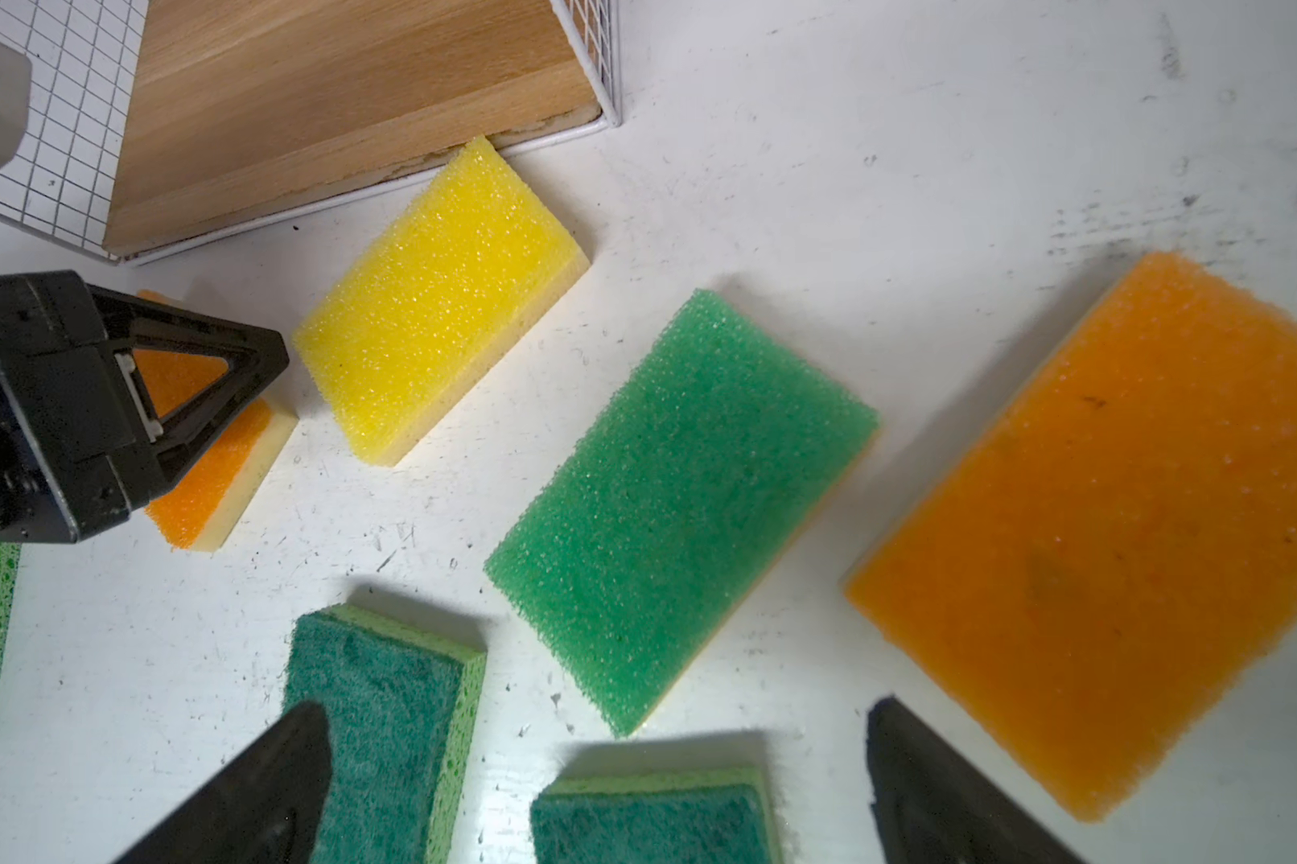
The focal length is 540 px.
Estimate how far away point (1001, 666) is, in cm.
13.4
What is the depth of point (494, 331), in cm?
20.6
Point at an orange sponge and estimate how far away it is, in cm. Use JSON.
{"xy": [1150, 516], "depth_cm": 12.9}
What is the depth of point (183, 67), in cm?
30.7
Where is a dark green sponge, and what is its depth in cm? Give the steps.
Position in the image: (668, 838)
Opposite edges: (536, 852), (774, 837)
Span in pixels = sqrt((774 - 536)**2 + (852 - 837)**2) = 238 px
Actual span ~ 6.9 cm
Distance = focal length * actual span / span in pixels = 540 * 6.9 / 238 = 15.7 cm
